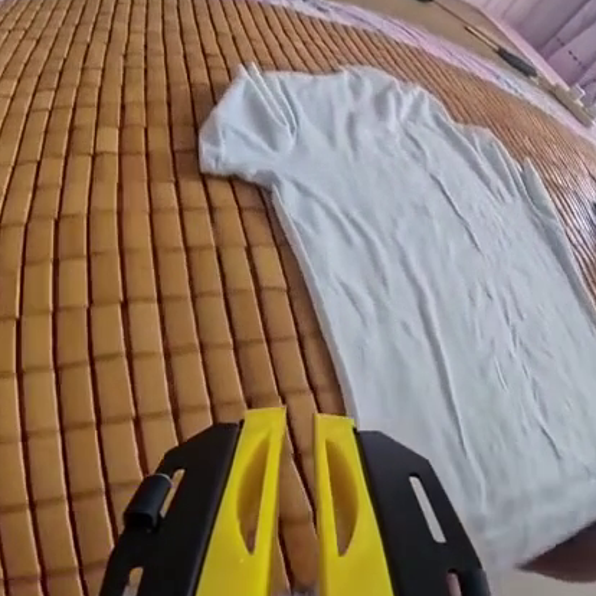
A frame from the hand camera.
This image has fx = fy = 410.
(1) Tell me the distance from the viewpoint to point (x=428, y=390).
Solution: Somewhere near 13 in.
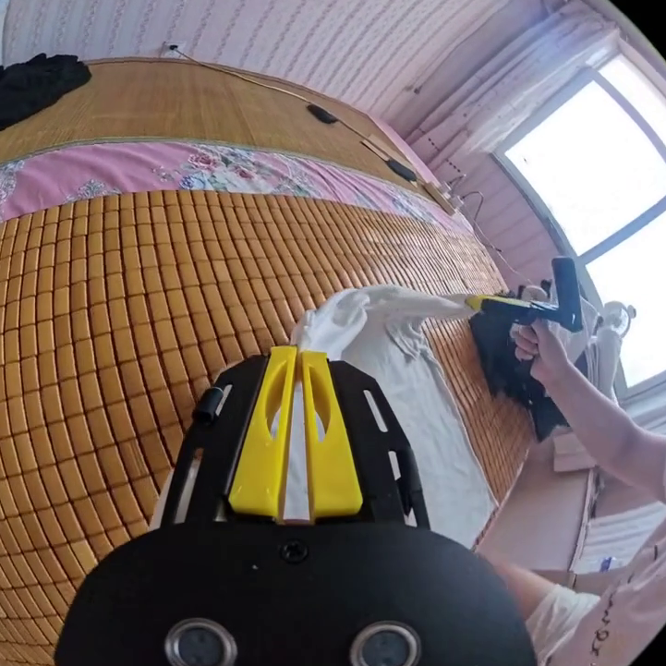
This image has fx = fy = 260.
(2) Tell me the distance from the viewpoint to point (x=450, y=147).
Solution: Somewhere near 63 in.
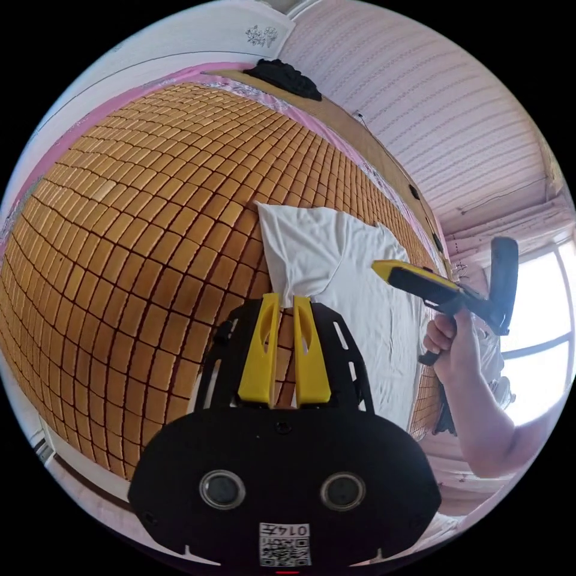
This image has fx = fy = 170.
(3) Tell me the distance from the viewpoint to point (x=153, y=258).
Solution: Somewhere near 6 in.
